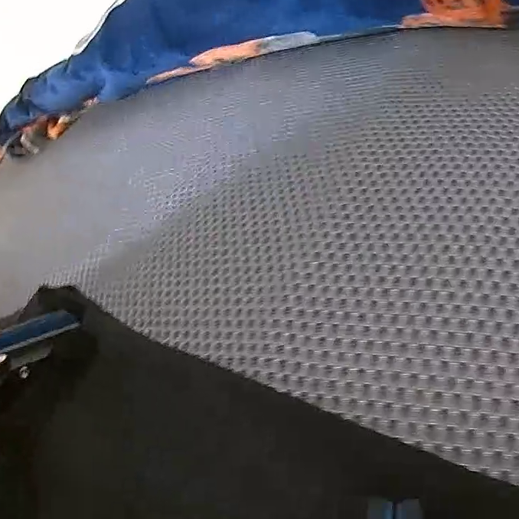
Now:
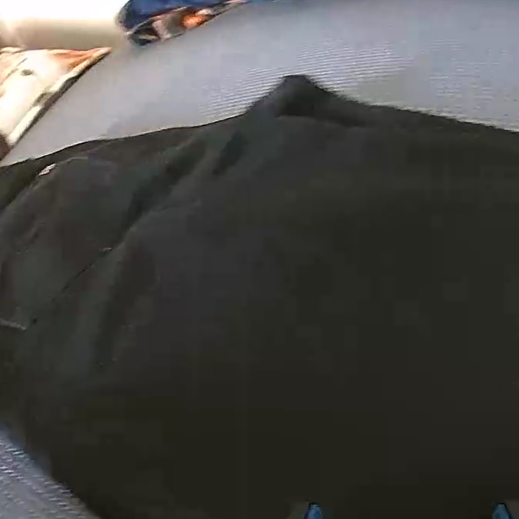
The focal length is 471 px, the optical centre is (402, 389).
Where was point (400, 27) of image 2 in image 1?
[184, 149]
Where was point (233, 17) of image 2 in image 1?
[82, 128]
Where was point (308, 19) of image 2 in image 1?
[123, 137]
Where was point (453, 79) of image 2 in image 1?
[189, 247]
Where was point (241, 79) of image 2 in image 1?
[49, 241]
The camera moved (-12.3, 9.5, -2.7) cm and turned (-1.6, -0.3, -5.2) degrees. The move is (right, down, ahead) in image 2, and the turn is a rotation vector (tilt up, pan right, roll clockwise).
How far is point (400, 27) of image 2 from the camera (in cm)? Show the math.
In image 1: (184, 149)
Lens distortion: too large to triangulate
Estimated depth: about 27.3 cm
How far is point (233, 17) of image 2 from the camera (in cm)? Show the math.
In image 1: (82, 128)
Lens distortion: too large to triangulate
Estimated depth: about 37.3 cm
